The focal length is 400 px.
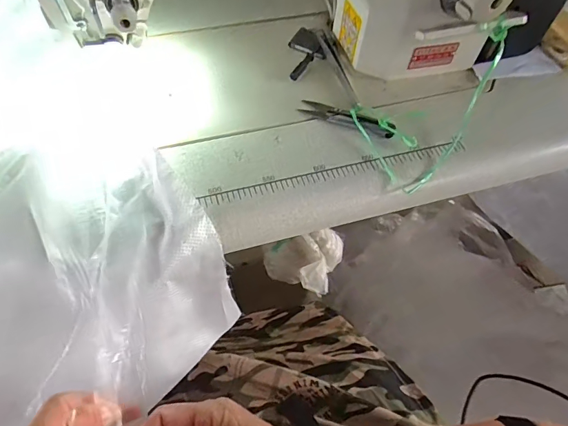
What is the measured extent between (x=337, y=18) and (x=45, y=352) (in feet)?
1.415

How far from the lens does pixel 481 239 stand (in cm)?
76.9

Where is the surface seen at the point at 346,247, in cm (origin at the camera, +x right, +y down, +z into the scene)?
(13.2, 7.4, 85.8)

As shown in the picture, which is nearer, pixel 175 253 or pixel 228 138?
pixel 175 253

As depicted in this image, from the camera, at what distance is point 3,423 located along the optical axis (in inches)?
10.34

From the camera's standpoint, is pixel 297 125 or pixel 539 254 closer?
pixel 297 125

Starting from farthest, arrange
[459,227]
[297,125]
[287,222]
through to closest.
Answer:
[459,227]
[297,125]
[287,222]

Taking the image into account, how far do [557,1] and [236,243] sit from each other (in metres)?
0.409

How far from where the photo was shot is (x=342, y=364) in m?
0.459

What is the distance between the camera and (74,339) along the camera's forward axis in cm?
29.1

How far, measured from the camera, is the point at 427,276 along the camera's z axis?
0.702 m

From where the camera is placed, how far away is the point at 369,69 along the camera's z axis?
44.0 centimetres

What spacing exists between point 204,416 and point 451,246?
58.8cm

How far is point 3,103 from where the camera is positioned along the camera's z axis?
37.4 cm

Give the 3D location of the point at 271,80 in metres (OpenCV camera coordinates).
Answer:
(-0.013, -0.143, 0.439)

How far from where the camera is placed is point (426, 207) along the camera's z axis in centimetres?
84.4

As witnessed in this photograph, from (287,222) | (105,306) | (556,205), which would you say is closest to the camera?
(105,306)

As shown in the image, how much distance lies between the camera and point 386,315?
0.733 meters

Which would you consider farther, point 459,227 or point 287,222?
point 459,227

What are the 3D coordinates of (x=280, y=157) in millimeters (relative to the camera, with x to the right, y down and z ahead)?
(-3, -53, 384)

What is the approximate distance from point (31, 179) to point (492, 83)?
46.4 cm

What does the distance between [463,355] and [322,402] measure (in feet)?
1.208

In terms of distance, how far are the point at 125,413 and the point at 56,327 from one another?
3.20 inches
